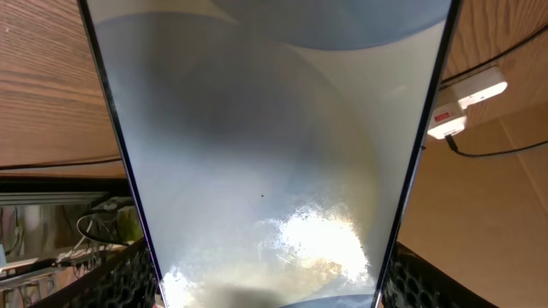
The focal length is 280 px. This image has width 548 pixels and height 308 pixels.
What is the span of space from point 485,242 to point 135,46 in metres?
0.84

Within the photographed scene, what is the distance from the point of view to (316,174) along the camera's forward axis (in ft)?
0.24

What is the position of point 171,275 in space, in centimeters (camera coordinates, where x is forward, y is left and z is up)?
(9.2, 3.4, -4.0)

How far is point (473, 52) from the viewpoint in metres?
0.30

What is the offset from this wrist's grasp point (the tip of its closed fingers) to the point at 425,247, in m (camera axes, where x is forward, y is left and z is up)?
(0.633, -0.397, -0.213)

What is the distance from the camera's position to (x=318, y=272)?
8.8 centimetres

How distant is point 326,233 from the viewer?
0.267ft

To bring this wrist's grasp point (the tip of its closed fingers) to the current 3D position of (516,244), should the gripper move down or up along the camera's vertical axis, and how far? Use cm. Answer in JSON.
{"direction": "down", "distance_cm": 17.2}

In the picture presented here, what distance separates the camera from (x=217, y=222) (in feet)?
0.26

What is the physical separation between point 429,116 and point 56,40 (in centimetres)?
19.3

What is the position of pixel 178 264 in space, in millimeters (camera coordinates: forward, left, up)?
(89, 31, -36)

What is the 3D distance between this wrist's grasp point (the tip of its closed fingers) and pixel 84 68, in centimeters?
17.7

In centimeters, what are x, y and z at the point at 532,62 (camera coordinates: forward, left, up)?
(38.2, -35.6, 12.7)

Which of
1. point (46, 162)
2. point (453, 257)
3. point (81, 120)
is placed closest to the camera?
point (81, 120)

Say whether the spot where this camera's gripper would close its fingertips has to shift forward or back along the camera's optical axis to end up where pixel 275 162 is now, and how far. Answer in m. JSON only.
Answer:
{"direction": "back", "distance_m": 0.024}

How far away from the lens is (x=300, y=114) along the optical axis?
6.6 cm

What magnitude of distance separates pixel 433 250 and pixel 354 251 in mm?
774

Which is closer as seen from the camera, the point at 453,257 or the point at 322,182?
the point at 322,182

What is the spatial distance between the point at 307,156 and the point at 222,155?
0.071ft

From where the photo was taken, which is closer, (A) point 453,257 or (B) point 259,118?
(B) point 259,118

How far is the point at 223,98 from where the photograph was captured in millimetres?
64

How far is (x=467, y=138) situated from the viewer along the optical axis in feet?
2.31

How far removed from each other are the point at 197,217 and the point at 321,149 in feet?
0.13

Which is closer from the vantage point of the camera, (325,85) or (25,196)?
(325,85)

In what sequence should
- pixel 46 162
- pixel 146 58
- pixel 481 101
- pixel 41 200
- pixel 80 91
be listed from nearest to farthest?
pixel 146 58 < pixel 80 91 < pixel 46 162 < pixel 41 200 < pixel 481 101

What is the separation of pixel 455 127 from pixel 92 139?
451 millimetres

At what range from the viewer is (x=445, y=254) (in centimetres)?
70.2
